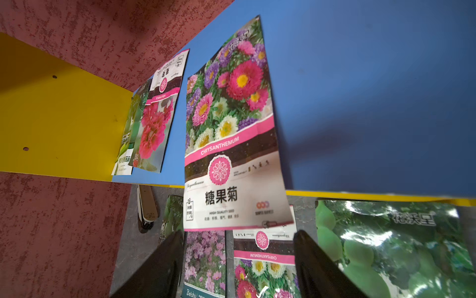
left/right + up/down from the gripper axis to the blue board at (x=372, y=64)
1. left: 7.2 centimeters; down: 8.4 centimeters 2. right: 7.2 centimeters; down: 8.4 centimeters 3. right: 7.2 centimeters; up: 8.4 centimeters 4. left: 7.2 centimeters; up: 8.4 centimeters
3
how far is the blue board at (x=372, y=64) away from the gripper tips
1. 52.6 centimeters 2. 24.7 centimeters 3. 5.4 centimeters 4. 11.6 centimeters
4
